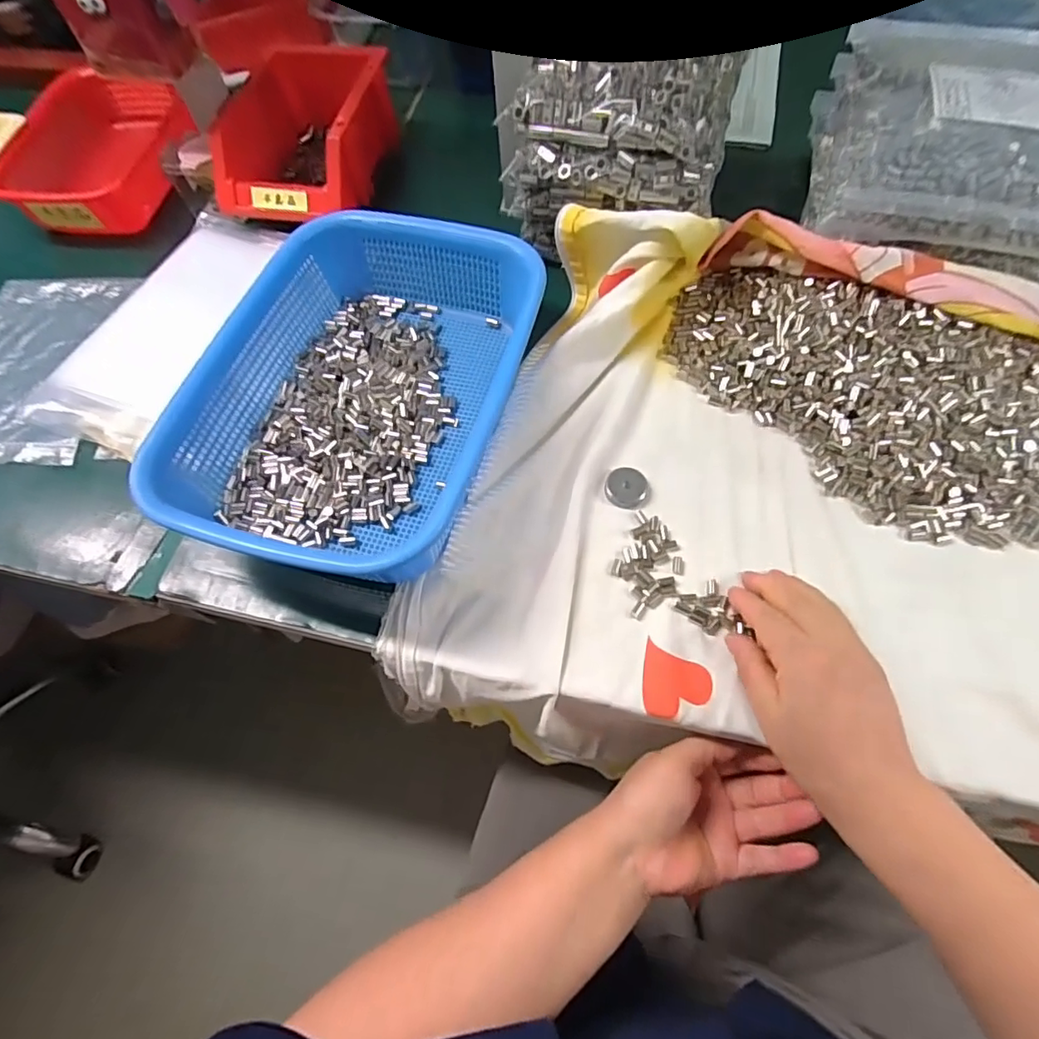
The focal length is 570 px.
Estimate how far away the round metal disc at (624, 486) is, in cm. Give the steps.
Opposite edges: (603, 488), (650, 488)
Physical size: about 3.3 cm
Size in pixels = 650 - 603 = 47 px
Distance = focal length * physical size / size in pixels = 570 * 3.3 / 47 = 40.0 cm
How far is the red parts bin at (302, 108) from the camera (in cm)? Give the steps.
Opposite edges: (209, 134), (399, 134)
Physical size: about 18.5 cm
Size in pixels = 399 - 209 = 190 px
Distance = focal length * physical size / size in pixels = 570 * 18.5 / 190 = 55.5 cm
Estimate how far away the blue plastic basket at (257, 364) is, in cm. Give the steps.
Opposite edges: (415, 216), (264, 559)
Physical size: about 26.9 cm
Size in pixels = sqrt((415 - 264)^2 + (559 - 216)^2) = 375 px
Distance = focal length * physical size / size in pixels = 570 * 26.9 / 375 = 40.9 cm
